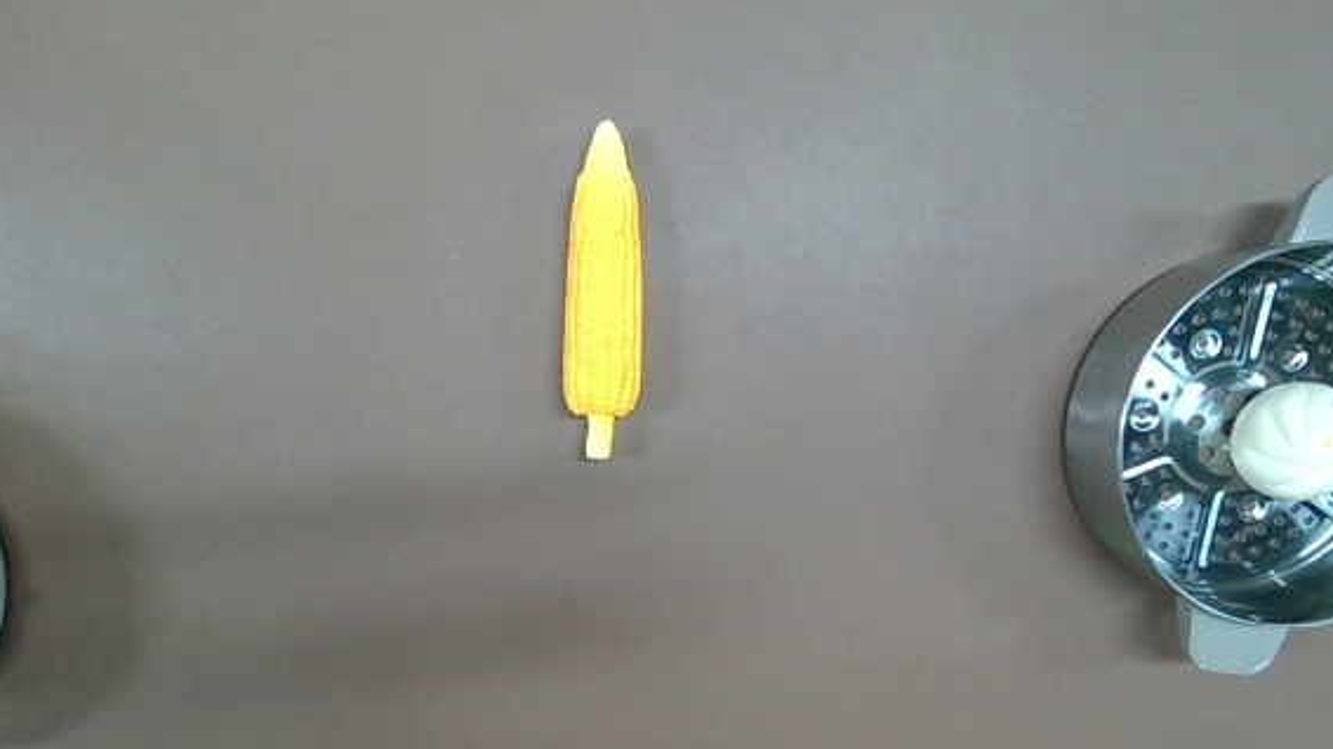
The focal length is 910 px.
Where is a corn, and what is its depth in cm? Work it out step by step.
Location: (606, 293)
Edge pixels: (602, 123), (602, 458)
Apparent size = 458 - 123 = 335 px
True size ~ 20.7 cm
Depth = focal length * true size / apparent size = 910 * 20.7 / 335 = 56.2 cm
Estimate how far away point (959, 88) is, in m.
0.574
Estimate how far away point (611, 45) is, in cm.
56.9
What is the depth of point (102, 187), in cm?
58.4
